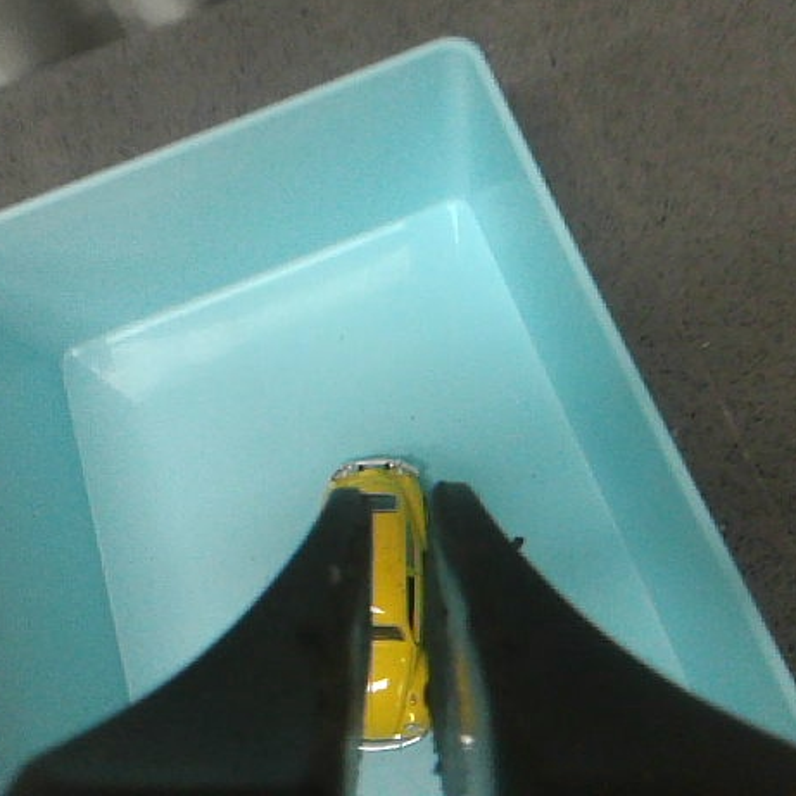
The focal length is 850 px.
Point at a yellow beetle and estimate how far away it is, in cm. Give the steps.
Position in the image: (398, 537)
Opposite edges: (373, 458), (407, 744)
Size in the image = sqrt((407 - 373)**2 + (744 - 458)**2) = 288 px
Real size ~ 11.1 cm
Distance from the camera = focal length * real size / size in the image = 850 * 11.1 / 288 = 32.8 cm
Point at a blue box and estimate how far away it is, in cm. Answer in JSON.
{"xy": [140, 337], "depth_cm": 41.1}
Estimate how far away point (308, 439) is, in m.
0.384
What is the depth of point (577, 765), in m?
0.069
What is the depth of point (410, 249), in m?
0.409
